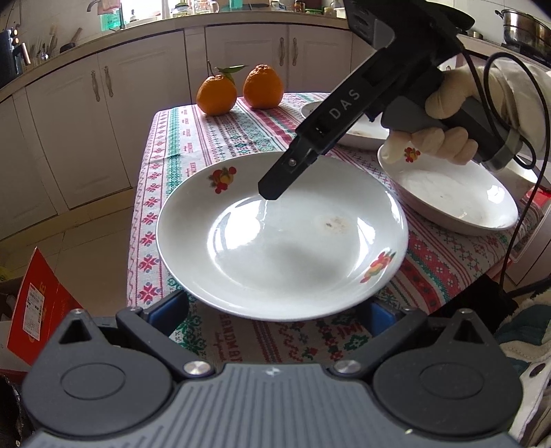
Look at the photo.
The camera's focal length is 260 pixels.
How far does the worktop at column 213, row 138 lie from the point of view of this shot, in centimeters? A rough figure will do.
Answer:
About 36 cm
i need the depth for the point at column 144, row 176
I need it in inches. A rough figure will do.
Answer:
About 11 in
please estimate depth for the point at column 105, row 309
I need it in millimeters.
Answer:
About 758 mm
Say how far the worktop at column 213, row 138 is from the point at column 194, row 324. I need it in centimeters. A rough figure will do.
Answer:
About 30 cm
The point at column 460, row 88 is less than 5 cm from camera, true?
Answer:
No
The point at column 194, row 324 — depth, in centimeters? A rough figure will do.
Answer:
About 15 cm
